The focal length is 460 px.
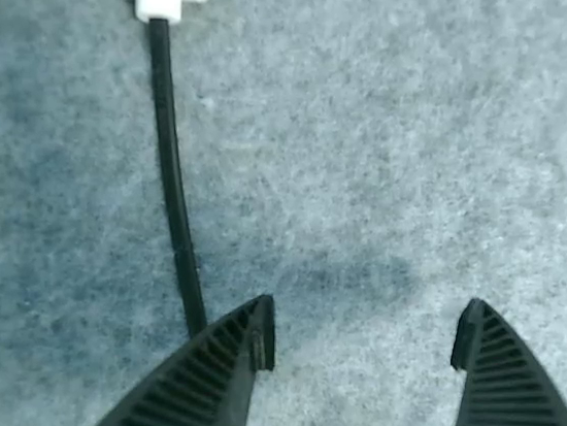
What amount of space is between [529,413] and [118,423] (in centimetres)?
7.4

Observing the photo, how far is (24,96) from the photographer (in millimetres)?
138

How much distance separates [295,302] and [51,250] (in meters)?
0.071

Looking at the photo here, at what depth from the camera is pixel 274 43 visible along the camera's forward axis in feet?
0.453

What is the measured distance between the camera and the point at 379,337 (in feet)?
0.446

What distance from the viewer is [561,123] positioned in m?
0.137

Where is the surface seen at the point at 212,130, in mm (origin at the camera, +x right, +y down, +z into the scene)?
(-20, -24, 138)

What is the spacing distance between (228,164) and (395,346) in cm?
7.3

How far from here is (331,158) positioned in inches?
5.40

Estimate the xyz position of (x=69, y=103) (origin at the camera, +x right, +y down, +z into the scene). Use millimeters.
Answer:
(-60, -31, 138)

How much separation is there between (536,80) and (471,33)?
0.024 metres

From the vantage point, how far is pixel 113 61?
0.138 metres

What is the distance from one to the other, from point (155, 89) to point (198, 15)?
2.5 cm

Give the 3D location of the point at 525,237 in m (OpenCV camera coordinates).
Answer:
(0.073, 0.007, 0.136)

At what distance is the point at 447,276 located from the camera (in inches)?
5.36

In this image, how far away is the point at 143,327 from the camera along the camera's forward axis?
0.446 ft

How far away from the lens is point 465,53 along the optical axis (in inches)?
5.40

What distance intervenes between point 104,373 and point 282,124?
3.47 inches
